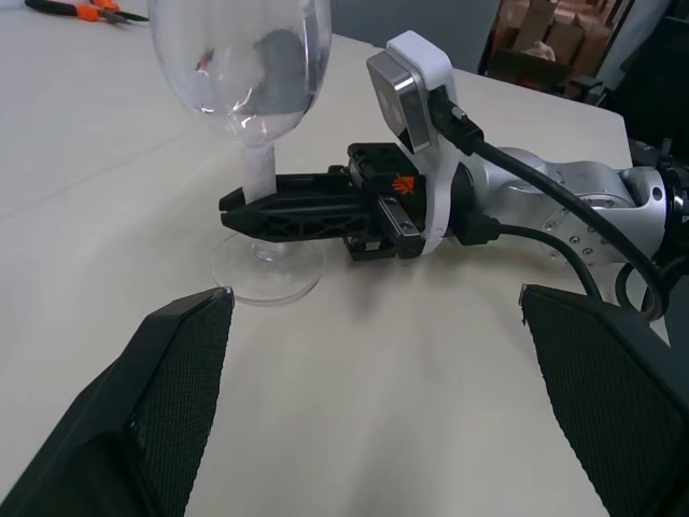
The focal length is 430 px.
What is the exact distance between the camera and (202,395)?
8.2 centimetres

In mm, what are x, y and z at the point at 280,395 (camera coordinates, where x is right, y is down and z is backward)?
(-29, 63, -196)

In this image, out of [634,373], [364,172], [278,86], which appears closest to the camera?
[634,373]

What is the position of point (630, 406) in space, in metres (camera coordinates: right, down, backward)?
(0.046, 0.023, -0.065)

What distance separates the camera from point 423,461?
18.5 centimetres

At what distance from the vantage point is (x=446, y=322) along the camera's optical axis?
249 mm

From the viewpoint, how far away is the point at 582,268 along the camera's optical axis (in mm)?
250

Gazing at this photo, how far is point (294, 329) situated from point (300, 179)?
82mm

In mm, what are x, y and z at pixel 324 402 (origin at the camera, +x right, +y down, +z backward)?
(-8, 67, -198)

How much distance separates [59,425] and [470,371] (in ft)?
0.67

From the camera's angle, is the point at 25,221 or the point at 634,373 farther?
the point at 25,221

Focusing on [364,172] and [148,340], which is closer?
[148,340]

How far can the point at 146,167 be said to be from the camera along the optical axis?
31.3 cm

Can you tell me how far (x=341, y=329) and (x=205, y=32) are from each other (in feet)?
0.50

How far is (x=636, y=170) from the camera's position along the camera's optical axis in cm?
26.4

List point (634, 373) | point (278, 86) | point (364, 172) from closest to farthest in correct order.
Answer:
point (634, 373) < point (278, 86) < point (364, 172)

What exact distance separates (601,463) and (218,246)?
0.757ft

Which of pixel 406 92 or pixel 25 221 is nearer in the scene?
pixel 406 92

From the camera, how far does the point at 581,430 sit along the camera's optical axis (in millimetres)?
78

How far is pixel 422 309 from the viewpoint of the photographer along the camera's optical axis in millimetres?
254

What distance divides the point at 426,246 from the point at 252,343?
0.11 metres

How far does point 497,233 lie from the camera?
0.24 meters

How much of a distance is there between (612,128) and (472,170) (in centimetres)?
51.7
